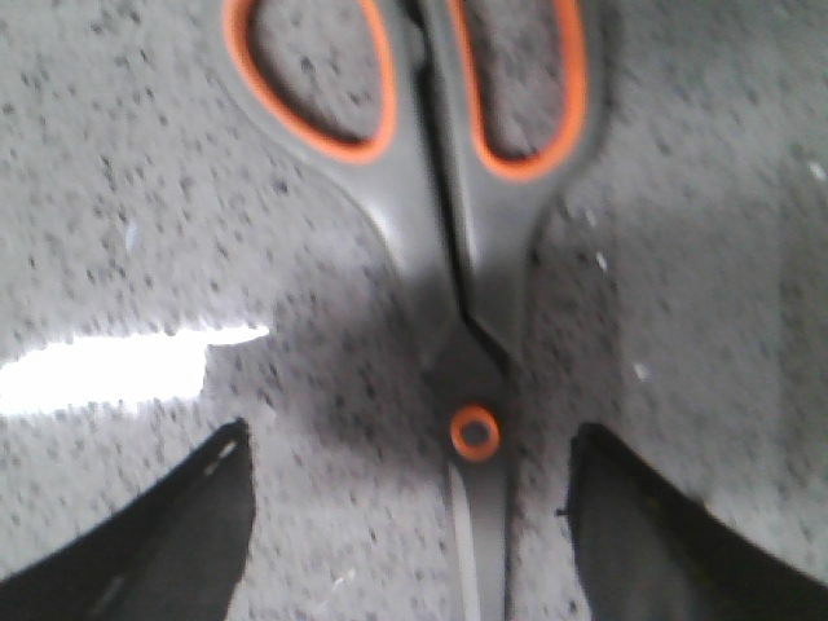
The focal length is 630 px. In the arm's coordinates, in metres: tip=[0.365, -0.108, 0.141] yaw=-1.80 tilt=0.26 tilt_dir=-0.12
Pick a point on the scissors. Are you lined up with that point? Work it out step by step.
Scissors: at (458, 246)
Where the gripper would land: (424, 417)
Error right in the picture ≈ 0.009 m
Error up in the picture ≈ 0.040 m
Picture right, in the arm's axes = (cos(yaw), sin(yaw)) = (cos(-1.80), sin(-1.80)) = (-0.227, -0.974)
Picture up, in the arm's axes = (-sin(yaw), cos(yaw)) = (0.974, -0.227)
Move = error right * picture right + error up * picture up = 0.009 * (-0.227, -0.974) + 0.040 * (0.974, -0.227) = (0.037, -0.018) m
Goal = tip + move = (0.365, -0.108) + (0.037, -0.018) = (0.402, -0.126) m
Distance to move = sqrt(0.037^2 + (-0.018)^2) = 0.041 m
Lined up (within 0.02 m)? 0.041 >= 0.02, so no
